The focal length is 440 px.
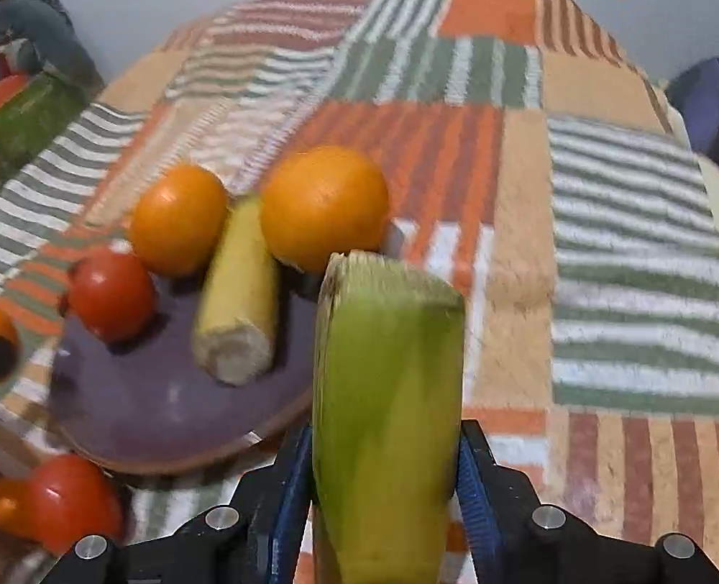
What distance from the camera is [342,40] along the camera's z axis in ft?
1.51

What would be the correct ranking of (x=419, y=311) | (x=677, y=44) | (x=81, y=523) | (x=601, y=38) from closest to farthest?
(x=419, y=311)
(x=81, y=523)
(x=601, y=38)
(x=677, y=44)

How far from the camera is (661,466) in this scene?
0.13 meters

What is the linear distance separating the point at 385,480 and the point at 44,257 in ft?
1.23

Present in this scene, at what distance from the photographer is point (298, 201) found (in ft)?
0.63

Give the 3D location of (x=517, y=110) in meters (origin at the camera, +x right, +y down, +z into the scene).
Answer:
(0.131, -0.157, 0.339)

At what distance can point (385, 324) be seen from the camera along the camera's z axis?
3.61 inches

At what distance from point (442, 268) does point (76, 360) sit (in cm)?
20.9

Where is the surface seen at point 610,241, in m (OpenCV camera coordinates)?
(0.140, -0.031, 0.220)

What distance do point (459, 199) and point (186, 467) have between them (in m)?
0.20

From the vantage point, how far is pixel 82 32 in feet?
3.88

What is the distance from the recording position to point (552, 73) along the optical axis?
0.37m

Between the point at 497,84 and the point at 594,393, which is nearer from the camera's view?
the point at 594,393

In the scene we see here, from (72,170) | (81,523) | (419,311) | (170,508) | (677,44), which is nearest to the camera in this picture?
(419,311)

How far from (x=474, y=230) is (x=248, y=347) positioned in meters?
0.13

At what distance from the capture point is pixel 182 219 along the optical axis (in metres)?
0.22

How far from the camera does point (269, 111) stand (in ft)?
1.27

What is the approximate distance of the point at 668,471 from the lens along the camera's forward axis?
0.430ft

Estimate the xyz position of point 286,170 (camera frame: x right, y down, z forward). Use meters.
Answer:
(-0.035, -0.059, 0.206)

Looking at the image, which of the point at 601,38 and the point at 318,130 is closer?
the point at 318,130

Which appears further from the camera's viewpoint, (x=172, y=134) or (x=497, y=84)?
(x=172, y=134)

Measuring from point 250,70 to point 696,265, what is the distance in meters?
0.47

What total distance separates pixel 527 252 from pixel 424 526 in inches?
6.36
